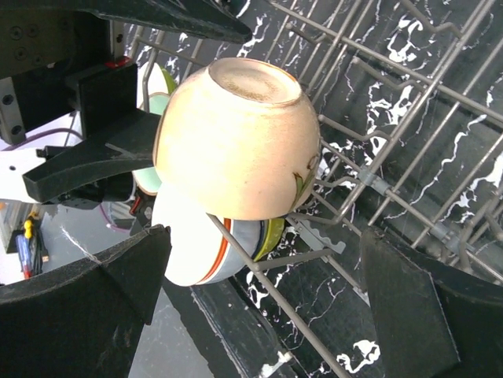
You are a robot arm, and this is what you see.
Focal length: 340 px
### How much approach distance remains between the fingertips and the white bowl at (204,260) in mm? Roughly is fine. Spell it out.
Sixty-five millimetres

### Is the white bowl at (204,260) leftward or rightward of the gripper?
Left

